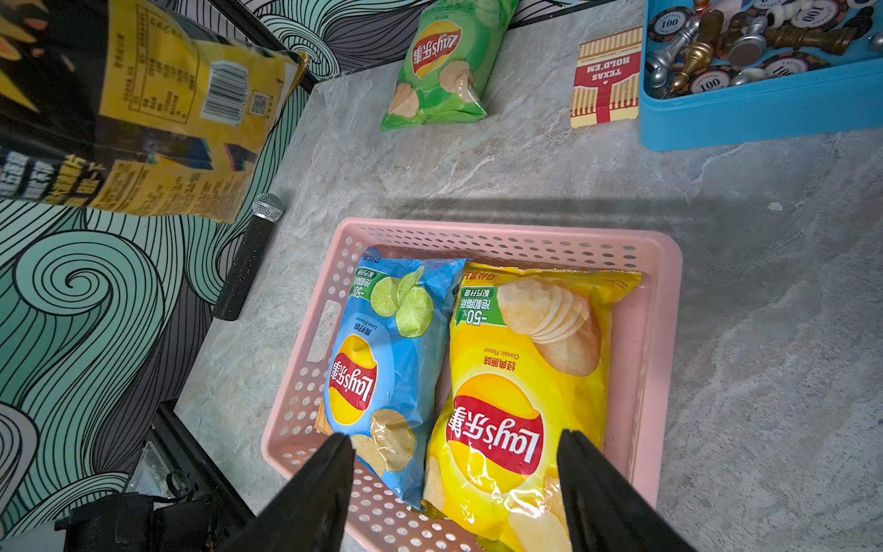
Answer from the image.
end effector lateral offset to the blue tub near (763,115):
9 inches right
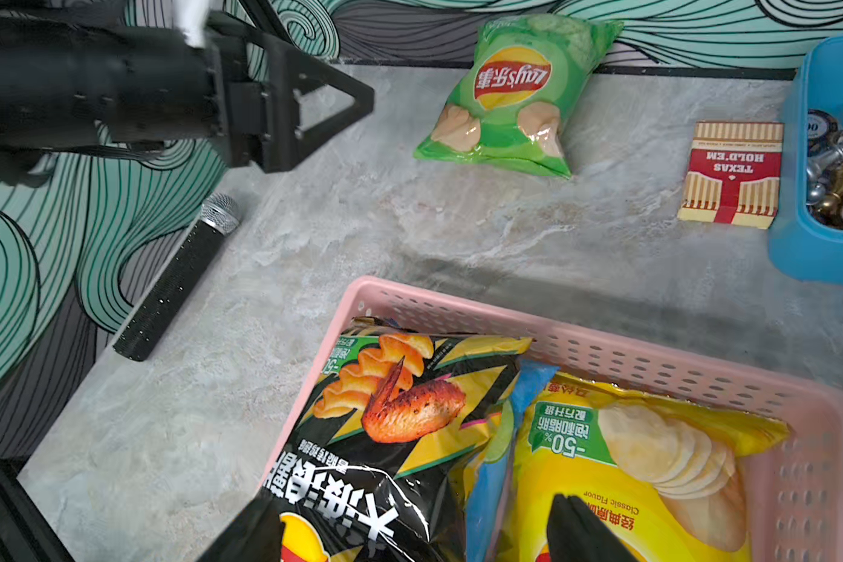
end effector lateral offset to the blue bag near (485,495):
2 inches right
